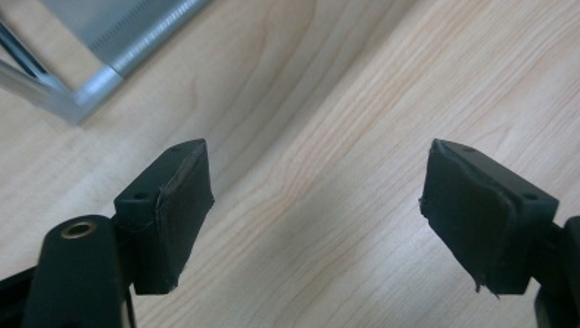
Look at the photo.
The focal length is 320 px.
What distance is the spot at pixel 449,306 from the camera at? 14.7 cm
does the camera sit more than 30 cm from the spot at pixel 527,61 no
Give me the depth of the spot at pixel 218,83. 17.0 cm
